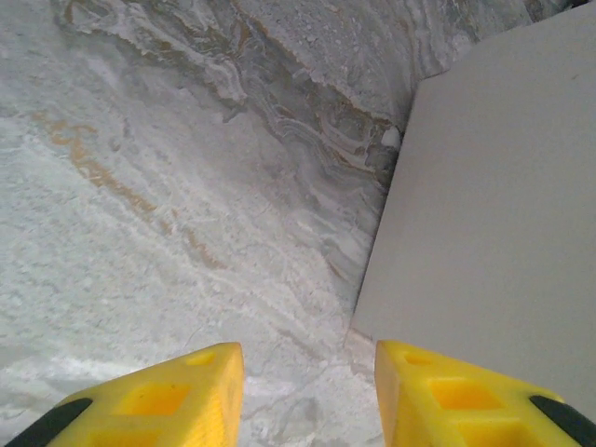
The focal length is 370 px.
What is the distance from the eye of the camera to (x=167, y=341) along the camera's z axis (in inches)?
8.34

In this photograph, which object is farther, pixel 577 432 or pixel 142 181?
pixel 142 181

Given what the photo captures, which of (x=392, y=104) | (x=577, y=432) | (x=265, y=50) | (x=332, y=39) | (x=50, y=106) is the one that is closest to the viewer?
(x=577, y=432)

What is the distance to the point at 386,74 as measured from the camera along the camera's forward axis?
28.1cm

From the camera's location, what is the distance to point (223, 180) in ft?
0.732

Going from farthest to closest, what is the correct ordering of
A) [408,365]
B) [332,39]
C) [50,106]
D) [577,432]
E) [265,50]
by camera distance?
[332,39]
[265,50]
[50,106]
[408,365]
[577,432]

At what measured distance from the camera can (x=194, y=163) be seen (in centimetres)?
21.4

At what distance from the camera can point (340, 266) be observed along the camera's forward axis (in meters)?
0.269

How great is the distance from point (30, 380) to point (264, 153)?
17.5 cm

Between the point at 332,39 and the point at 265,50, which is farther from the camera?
the point at 332,39

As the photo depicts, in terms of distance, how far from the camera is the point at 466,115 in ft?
0.748

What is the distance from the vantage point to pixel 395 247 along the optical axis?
0.259 meters

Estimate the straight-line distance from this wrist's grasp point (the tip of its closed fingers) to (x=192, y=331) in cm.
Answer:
14.6

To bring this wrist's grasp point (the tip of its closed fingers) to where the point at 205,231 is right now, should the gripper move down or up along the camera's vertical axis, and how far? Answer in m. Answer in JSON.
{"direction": "up", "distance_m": 0.031}

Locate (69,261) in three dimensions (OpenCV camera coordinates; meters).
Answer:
(-0.120, 0.019, 0.186)

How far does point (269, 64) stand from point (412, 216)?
0.138 meters

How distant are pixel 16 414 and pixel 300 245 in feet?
0.579

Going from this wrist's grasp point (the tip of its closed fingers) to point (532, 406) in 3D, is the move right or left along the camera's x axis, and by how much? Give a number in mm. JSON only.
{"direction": "right", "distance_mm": 36}

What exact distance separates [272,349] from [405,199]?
0.140 m

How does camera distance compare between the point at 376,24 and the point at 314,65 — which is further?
the point at 376,24

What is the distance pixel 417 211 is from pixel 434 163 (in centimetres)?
3.4

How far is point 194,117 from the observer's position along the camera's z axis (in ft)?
0.698

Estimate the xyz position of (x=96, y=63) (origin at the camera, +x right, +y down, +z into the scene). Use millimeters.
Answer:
(-107, -83, 187)

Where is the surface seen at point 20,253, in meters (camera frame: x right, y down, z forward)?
(-0.137, 0.014, 0.176)

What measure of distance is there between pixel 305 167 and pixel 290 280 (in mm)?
78

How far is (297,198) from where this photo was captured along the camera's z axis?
249 millimetres

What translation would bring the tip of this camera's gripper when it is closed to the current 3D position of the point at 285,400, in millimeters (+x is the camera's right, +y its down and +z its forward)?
(-13, 88, 160)
